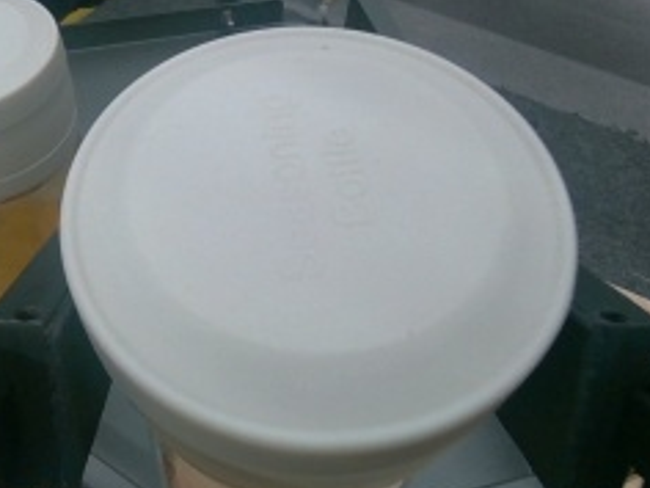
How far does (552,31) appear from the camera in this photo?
1.611 metres

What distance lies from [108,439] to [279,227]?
0.629ft

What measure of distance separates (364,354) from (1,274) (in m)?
0.169

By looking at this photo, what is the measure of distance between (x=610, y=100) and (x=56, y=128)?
153.6 cm

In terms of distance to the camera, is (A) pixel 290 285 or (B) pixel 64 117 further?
(B) pixel 64 117

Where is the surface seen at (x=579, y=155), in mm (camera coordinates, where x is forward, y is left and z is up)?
(1362, -536, 191)

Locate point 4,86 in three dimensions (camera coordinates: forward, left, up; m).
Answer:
(0.132, 0.077, 0.038)

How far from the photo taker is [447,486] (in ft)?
0.734

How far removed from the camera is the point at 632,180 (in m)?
1.335

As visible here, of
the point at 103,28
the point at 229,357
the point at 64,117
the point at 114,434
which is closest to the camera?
the point at 229,357

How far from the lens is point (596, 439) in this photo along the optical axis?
0.258 feet

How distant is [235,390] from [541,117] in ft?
4.875

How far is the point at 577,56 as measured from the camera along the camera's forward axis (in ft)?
5.132

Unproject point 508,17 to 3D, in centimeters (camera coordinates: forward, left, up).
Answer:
(163.4, -47.5, 59.7)

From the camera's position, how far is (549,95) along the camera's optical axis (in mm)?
1468

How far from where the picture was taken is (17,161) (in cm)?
14.7

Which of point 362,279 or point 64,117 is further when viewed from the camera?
point 64,117

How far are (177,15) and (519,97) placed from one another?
1.252 m

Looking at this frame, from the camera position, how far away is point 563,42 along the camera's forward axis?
5.214 ft

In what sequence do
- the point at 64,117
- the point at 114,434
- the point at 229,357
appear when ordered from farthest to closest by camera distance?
the point at 114,434
the point at 64,117
the point at 229,357

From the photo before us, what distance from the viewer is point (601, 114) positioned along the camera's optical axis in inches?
56.96

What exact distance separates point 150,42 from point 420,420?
0.342 meters

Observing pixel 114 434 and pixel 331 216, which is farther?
pixel 114 434
